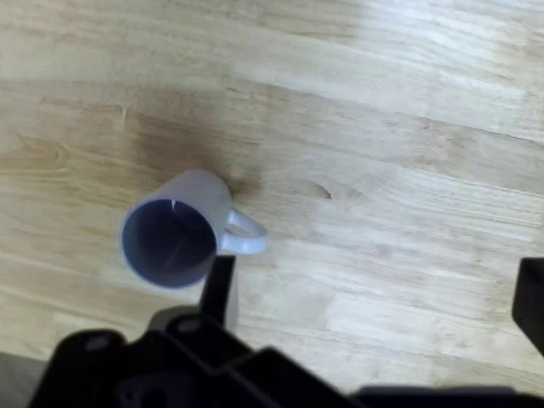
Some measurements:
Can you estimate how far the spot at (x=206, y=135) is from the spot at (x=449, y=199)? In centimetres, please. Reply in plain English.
In the real scene, the spot at (x=449, y=199) and the spot at (x=206, y=135) are separated by 25.8 cm, point to point.
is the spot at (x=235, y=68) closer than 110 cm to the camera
yep
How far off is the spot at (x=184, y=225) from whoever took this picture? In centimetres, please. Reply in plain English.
Seen from the camera, the spot at (x=184, y=225) lies at a depth of 54.3 cm.
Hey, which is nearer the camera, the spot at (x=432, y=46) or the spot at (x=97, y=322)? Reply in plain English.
Between the spot at (x=97, y=322) and the spot at (x=432, y=46), the nearer to the camera turns out to be the spot at (x=432, y=46).
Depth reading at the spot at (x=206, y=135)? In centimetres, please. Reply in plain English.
The z-distance from the camera to the spot at (x=206, y=135) is 53.0 cm.
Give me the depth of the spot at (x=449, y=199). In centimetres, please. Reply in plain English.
The camera sees the spot at (x=449, y=199) at a depth of 53.2 cm.
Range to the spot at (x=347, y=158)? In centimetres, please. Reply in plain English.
From the lens, the spot at (x=347, y=158) is about 52.7 cm away.
